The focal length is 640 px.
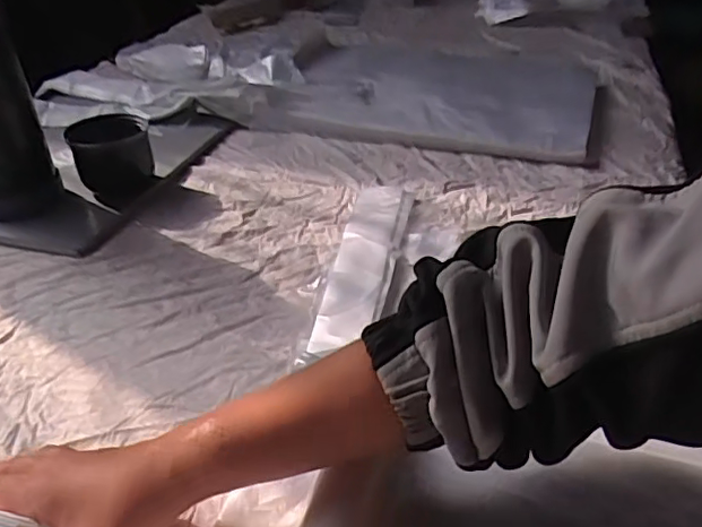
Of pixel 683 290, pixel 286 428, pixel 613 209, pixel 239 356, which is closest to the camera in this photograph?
pixel 683 290

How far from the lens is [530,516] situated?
384mm

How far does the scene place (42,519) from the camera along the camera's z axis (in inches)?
13.24

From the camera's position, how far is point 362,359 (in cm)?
34.5

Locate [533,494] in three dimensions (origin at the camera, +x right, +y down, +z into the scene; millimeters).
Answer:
(116, 147, 393)

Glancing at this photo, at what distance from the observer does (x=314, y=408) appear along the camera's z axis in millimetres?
331

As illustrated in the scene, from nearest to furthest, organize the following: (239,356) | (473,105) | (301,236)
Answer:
(239,356) → (301,236) → (473,105)

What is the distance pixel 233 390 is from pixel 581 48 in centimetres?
101.9

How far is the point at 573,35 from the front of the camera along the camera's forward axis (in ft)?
4.14

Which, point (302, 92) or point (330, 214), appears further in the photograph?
point (302, 92)

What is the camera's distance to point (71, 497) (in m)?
0.33

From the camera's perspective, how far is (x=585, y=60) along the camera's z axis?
1.15 metres

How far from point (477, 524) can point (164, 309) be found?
33.5cm

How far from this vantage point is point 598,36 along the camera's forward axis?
1.27m

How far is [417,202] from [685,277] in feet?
1.60

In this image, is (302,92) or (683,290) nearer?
(683,290)

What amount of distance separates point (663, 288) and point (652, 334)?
2.1 centimetres

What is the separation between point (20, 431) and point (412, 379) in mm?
307

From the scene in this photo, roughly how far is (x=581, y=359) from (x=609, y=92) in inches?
33.23

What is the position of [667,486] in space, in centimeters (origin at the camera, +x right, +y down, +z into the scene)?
(20.1, 14.2, 39.2)

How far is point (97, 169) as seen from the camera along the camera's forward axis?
28.66 inches

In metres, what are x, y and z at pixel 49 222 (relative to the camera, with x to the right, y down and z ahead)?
(-0.334, -0.044, 0.724)

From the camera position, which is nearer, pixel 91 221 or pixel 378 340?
pixel 378 340
